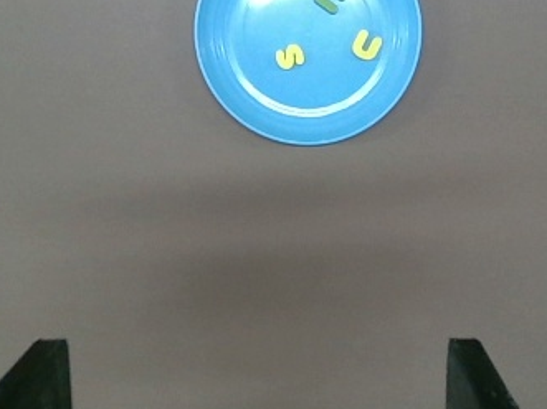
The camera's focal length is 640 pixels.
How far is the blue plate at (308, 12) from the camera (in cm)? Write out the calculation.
Physical size ≈ 19.7 cm
Opposite edges: (195, 31), (420, 31)
Size in pixels = 420 - 195 = 225 px
Distance = focal length × physical size / size in pixels = 640 × 19.7 / 225 = 56.0 cm
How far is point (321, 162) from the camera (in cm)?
59.4
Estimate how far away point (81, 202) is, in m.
0.595
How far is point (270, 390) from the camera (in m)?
0.619
